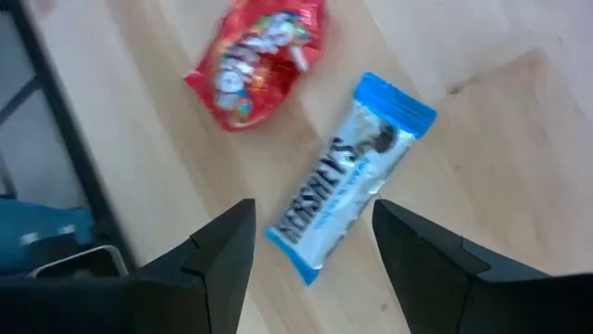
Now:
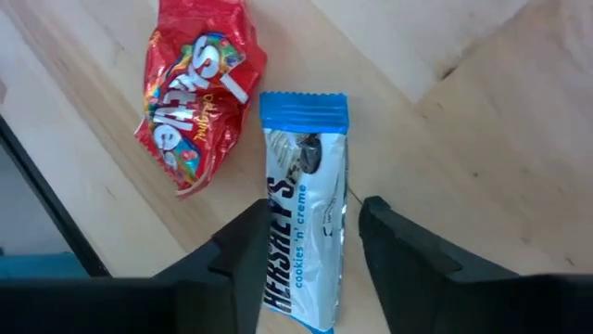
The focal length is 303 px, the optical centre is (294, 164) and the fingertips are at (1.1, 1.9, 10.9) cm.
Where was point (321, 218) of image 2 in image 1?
[361, 188]
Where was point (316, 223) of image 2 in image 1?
[358, 189]
